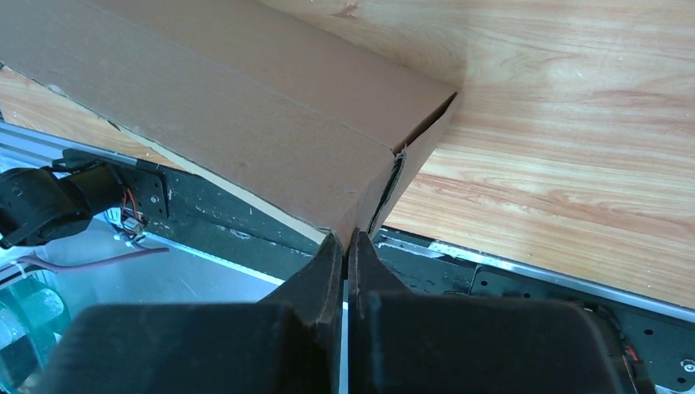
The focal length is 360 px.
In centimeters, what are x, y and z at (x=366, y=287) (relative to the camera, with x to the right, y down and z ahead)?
(0.5, 2.1, 8.5)

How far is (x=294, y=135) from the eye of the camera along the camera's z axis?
0.564 feet

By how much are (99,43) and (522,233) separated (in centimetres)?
35.3

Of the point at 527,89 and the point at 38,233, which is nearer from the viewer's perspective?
the point at 527,89

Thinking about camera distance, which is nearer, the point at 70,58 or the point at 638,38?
the point at 70,58

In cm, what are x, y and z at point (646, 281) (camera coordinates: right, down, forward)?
(26.1, 7.4, 31.2)

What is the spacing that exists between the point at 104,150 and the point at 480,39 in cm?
52.0

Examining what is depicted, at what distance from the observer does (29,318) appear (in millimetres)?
691

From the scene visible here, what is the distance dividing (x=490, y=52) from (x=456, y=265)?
0.678ft

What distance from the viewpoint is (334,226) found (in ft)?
0.439

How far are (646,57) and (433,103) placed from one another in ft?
0.504

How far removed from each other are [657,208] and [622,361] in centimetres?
12.8

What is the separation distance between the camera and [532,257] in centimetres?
34.2

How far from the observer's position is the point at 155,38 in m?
0.211

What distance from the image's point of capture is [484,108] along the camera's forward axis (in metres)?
0.305

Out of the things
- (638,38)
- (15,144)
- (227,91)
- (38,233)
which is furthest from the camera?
(15,144)

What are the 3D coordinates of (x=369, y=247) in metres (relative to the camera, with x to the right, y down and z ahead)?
(0.007, 0.017, 0.119)

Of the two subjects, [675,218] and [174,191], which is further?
[174,191]

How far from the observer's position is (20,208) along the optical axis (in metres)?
0.399

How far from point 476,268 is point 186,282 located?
1.420 feet

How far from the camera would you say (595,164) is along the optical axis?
0.290 meters

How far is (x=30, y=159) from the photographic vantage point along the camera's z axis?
595 mm

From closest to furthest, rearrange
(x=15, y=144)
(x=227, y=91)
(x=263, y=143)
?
(x=263, y=143), (x=227, y=91), (x=15, y=144)
